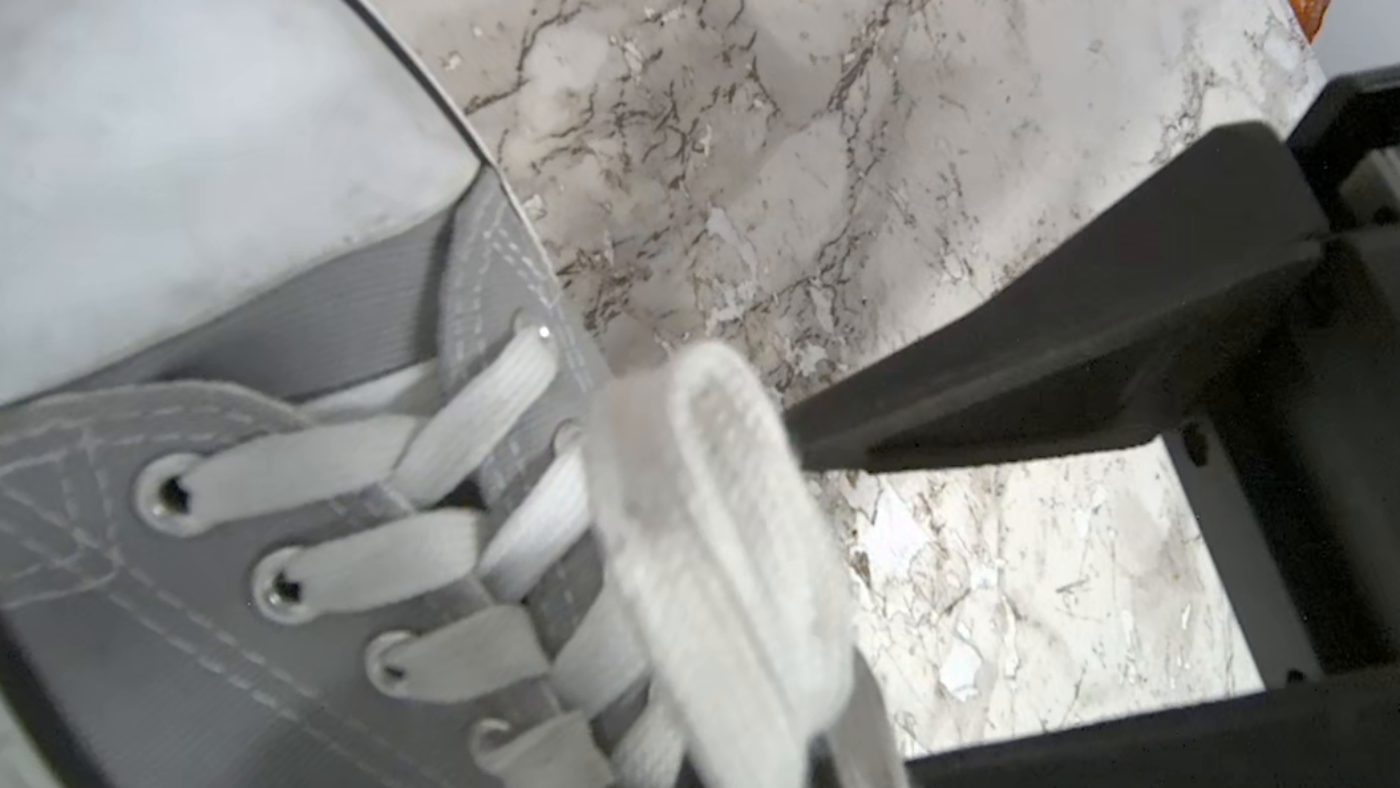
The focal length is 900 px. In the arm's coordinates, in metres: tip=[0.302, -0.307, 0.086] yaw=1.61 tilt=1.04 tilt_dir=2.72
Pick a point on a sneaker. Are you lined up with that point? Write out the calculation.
Sneaker: at (198, 376)
Going straight down, the gripper lands at: (637, 761)
Error right in the picture ≈ -0.056 m
Error up in the picture ≈ 0.038 m
Picture right, in the arm's axes = (cos(yaw), sin(yaw)) = (cos(1.61), sin(1.61)) = (-0.039, 0.999)
Picture up, in the arm's axes = (-sin(yaw), cos(yaw)) = (-0.999, -0.039)
Move = error right × picture right + error up × picture up = -0.056 × (-0.039, 0.999) + 0.038 × (-0.999, -0.039) = (-0.036, -0.057) m
Target = tip + move = (0.302, -0.307) + (-0.036, -0.057) = (0.266, -0.364) m
Distance to move = √((-0.036)² + (-0.057)²) = 0.067 m
Lined up (within 0.02 m)? 0.067 ≥ 0.02, so no
